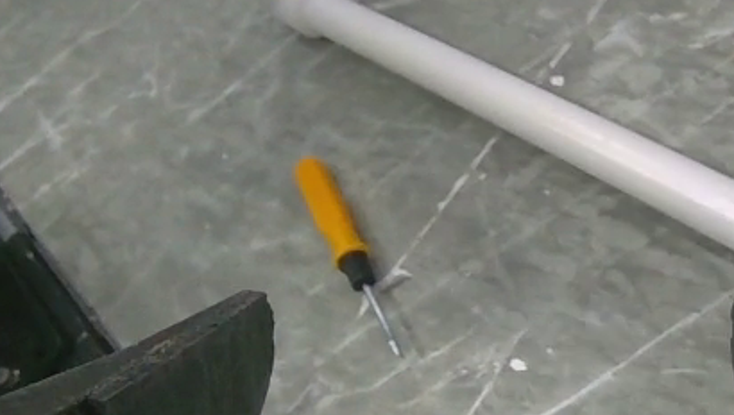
Depth to point [358, 224], please. Maybe 41.1cm.
Depth to point [339, 52], please. Maybe 46.9cm.
Depth to point [310, 76], please. Maybe 47.5cm.
Depth to point [258, 183], please. Maybe 46.2cm.
Depth to point [231, 414], please. Maybe 13.6cm.
Depth to point [396, 151], please. Maybe 41.8cm.
